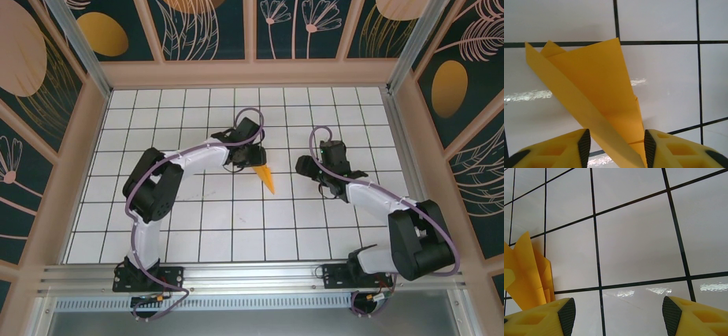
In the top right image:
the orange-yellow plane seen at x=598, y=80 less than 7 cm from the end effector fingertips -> Yes
